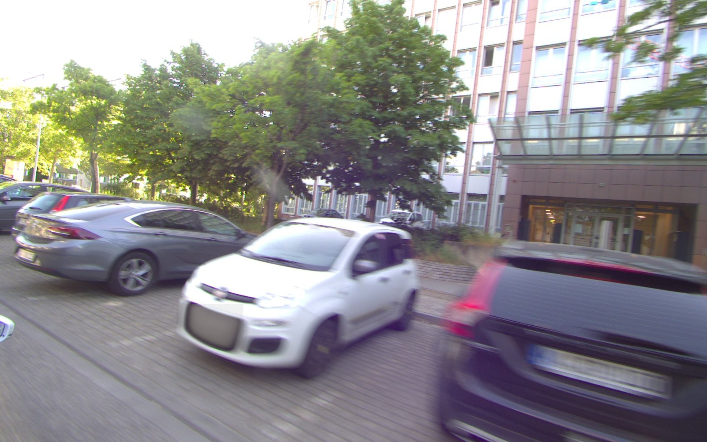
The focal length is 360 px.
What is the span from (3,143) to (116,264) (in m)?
47.2

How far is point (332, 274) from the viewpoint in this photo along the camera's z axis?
3653 millimetres

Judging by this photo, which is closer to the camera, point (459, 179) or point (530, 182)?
point (530, 182)

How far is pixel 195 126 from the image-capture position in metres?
16.6

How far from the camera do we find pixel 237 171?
683 inches

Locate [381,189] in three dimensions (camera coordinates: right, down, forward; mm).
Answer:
(1091, -1690, 15238)

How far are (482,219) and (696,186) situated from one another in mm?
11598

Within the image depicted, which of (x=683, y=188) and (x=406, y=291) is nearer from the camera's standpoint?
(x=406, y=291)

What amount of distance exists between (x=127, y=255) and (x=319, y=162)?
11.9 meters

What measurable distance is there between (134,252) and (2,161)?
47857 mm

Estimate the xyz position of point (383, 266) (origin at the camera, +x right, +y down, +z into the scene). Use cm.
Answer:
(36, 43, 463)

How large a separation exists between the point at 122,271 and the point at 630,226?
22.3 meters

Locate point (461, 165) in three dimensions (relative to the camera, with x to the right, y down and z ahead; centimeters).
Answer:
(779, -462, 2655)

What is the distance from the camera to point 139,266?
232 inches

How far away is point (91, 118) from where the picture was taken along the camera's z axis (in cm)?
1767

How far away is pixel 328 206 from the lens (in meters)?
31.6

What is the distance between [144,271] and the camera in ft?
18.7

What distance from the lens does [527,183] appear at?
61.3 ft

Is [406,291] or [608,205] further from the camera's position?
[608,205]

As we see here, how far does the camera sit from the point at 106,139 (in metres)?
17.6

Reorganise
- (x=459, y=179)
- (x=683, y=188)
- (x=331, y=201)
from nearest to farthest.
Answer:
(x=683, y=188), (x=459, y=179), (x=331, y=201)

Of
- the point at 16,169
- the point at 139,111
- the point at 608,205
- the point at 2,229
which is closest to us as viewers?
the point at 2,229

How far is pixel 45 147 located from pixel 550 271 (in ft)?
134
